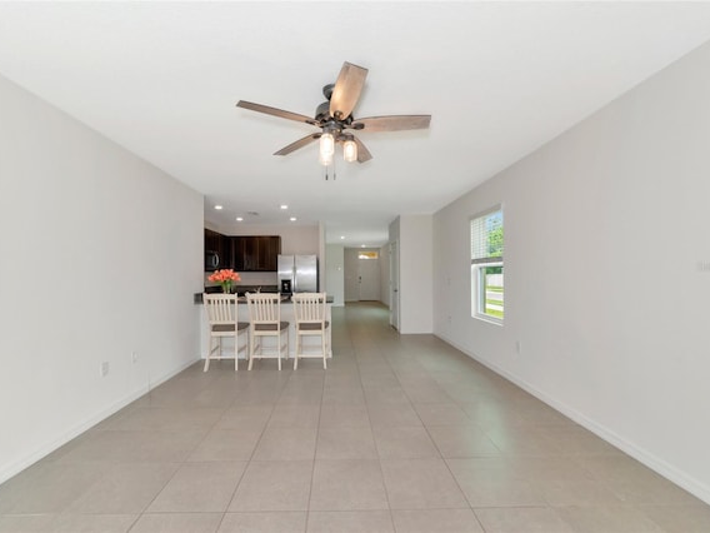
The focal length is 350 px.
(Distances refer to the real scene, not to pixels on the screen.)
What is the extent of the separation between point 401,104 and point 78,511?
10.1ft

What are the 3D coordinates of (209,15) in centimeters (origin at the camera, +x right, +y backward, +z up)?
(-68, -159, 116)

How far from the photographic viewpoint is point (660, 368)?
86.9 inches

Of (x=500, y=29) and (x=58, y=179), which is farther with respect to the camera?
(x=58, y=179)

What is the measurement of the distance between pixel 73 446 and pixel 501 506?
2.86m

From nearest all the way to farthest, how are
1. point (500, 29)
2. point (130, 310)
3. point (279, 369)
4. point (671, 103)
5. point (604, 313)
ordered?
point (500, 29)
point (671, 103)
point (604, 313)
point (130, 310)
point (279, 369)

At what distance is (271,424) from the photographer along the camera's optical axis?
112 inches

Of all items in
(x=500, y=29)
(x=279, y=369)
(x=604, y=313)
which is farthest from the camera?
(x=279, y=369)

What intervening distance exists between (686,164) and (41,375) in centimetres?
421

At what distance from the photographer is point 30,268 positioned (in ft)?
7.23

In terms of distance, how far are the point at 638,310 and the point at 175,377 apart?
177 inches

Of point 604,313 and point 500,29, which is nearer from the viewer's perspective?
point 500,29

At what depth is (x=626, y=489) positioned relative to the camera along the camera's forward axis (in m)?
2.04

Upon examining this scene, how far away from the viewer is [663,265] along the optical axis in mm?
2186

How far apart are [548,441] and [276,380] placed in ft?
8.97

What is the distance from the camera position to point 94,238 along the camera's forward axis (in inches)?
110

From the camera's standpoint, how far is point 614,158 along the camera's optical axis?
2.54 metres

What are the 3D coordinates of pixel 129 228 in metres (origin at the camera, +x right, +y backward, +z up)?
(-2.18, -3.28, 0.37)

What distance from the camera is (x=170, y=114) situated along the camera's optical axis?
8.32ft

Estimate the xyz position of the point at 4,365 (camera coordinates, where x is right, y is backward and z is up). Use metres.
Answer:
(-2.10, -2.01, -0.60)

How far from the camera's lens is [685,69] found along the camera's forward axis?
80.5 inches

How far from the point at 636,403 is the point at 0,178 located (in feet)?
13.9
